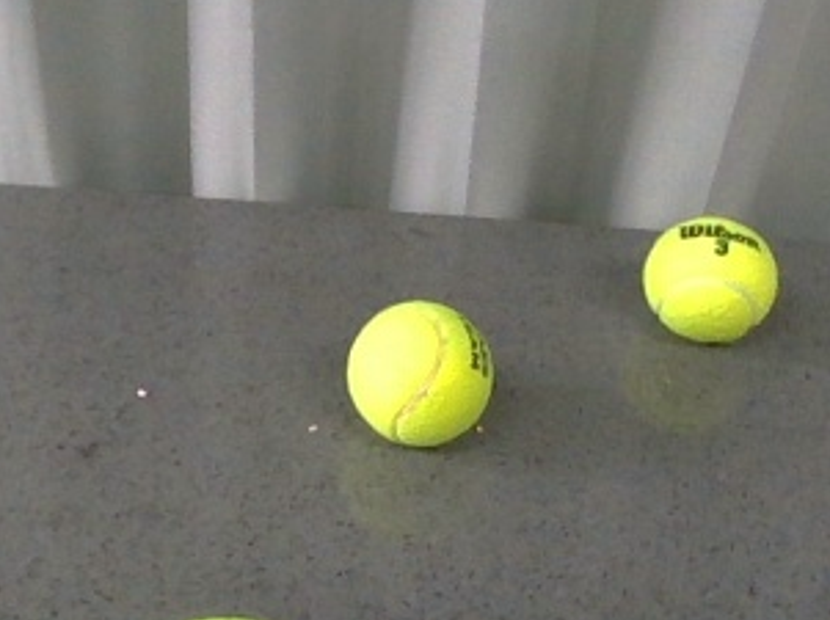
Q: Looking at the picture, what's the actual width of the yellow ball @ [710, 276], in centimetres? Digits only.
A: 6.7
